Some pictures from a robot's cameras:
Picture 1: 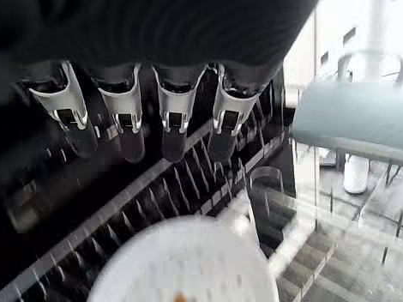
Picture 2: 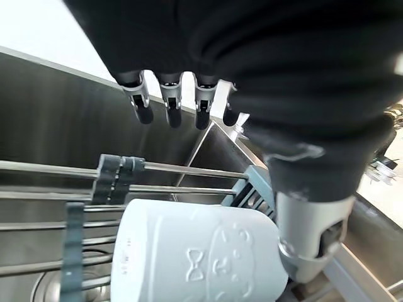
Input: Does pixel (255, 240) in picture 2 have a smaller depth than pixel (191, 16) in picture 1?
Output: no
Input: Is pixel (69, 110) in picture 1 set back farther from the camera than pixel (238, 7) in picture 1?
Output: yes
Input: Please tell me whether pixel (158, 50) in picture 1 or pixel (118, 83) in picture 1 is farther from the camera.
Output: pixel (118, 83) in picture 1
